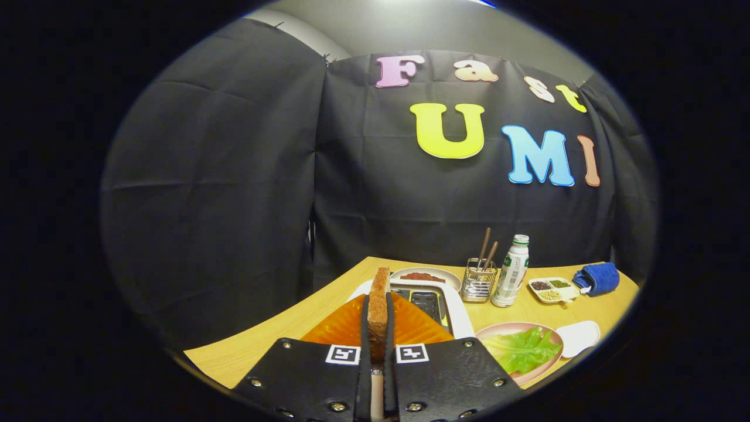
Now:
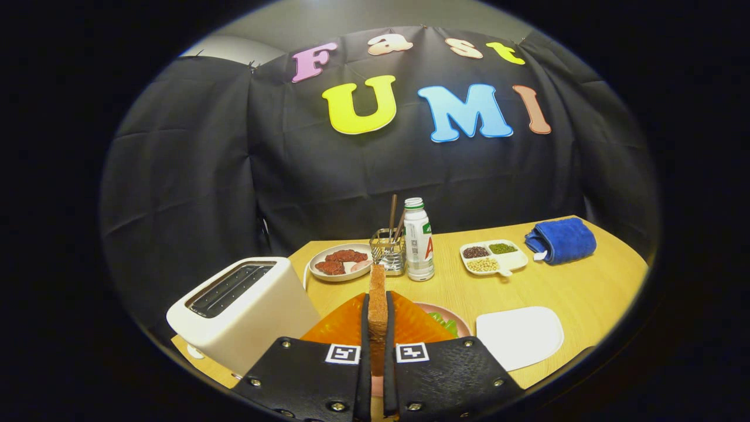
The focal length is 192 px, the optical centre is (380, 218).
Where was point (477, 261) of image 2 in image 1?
[545, 292]
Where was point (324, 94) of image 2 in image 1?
[413, 108]
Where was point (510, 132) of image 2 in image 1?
[571, 183]
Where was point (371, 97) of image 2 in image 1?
[460, 123]
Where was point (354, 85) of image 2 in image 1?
[444, 107]
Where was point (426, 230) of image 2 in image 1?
[525, 263]
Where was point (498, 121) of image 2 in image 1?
[564, 170]
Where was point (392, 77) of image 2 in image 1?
[482, 108]
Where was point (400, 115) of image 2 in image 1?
[485, 148]
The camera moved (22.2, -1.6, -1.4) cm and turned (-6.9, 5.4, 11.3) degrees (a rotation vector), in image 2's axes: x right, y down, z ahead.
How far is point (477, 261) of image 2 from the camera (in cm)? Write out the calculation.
Match in image 1: (545, 292)
Lens distortion: too large to triangulate
Estimated depth ≈ 43.6 cm
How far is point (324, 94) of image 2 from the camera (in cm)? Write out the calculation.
Match in image 1: (413, 108)
Lens distortion: too large to triangulate
Estimated depth ≈ 69.0 cm
